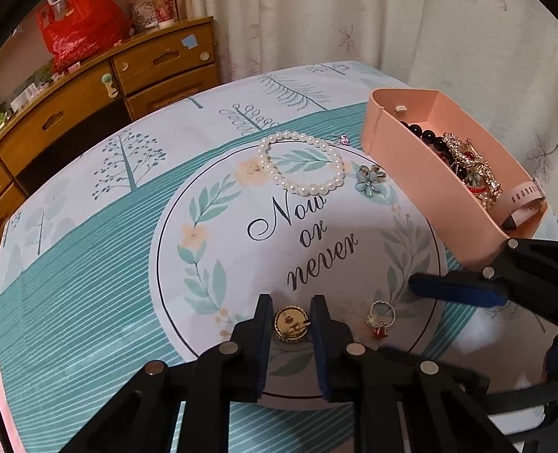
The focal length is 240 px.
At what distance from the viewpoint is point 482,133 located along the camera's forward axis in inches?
6.87

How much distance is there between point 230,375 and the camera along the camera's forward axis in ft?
0.223

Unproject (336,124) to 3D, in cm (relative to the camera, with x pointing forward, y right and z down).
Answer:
(23.0, 5.8, -10.6)

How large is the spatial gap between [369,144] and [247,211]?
0.121m

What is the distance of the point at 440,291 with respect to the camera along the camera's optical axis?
110 millimetres

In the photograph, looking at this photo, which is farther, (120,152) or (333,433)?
(120,152)

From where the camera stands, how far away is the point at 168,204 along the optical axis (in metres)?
0.174

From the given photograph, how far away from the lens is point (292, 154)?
201 millimetres

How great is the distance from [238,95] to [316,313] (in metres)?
0.278

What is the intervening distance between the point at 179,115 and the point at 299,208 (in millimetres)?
200

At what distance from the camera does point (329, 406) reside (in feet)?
0.320

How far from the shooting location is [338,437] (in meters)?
0.087

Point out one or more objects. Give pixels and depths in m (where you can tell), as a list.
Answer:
- wooden dresser (91, 97)
- red bag (79, 23)
- pink box (418, 180): 0.154 m
- round gold brooch (290, 324): 0.121 m
- blue flower brooch (368, 180): 0.176 m
- table (91, 283): 0.136 m

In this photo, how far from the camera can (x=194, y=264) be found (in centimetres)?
14.5

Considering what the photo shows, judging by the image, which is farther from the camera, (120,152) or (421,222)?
(120,152)

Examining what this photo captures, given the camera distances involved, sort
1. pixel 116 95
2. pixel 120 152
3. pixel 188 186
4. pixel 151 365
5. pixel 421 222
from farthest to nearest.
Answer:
pixel 116 95 > pixel 120 152 > pixel 188 186 > pixel 421 222 > pixel 151 365

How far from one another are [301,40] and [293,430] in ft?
2.231

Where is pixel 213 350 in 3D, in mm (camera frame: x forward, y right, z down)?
(76, -24, 43)
